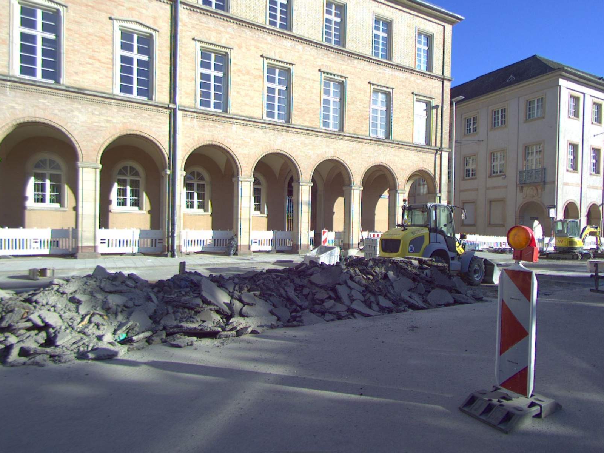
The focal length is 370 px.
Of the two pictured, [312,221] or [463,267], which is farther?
[312,221]

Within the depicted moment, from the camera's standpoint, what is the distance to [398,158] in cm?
2106

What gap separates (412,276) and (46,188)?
15.6m

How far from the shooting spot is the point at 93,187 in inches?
544

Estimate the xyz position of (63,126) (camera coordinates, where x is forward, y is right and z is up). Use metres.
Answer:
(13.32, -8.51, 3.44)

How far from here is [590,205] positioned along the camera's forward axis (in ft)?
104

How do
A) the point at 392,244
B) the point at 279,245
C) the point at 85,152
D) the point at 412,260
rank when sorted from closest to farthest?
the point at 412,260, the point at 392,244, the point at 85,152, the point at 279,245

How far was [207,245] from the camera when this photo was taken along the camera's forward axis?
17.0m

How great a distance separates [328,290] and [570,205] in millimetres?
31517

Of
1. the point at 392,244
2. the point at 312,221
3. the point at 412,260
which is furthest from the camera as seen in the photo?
the point at 312,221

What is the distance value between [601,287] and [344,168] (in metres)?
12.6

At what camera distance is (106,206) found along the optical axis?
55.1 feet

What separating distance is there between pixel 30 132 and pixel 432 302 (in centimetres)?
1667

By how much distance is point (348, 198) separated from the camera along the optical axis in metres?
19.6

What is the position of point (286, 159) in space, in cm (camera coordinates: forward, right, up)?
(1816, -74, 316)

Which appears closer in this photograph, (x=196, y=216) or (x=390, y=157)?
(x=196, y=216)

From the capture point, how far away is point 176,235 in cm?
1535

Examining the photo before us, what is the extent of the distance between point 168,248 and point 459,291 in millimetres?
11355

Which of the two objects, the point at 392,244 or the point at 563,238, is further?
the point at 563,238

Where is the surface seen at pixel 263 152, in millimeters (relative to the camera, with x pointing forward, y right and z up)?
(19941, -2045, 3805)

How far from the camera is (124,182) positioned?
685 inches

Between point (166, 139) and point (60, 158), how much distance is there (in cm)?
491

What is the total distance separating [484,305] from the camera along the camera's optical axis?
7.20 meters
